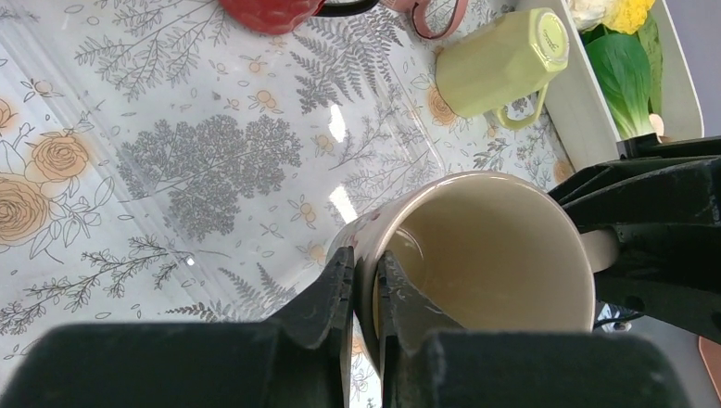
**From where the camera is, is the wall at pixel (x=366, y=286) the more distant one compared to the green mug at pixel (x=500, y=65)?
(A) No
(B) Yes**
(A)

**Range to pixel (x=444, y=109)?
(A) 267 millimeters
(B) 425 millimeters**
(B)

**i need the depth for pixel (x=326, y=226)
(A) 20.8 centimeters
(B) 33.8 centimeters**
(B)

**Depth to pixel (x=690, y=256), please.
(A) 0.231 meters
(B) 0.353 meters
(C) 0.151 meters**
(C)

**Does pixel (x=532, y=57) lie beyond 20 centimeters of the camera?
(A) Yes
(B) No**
(A)

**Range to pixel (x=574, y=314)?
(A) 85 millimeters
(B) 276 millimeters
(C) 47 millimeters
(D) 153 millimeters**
(D)

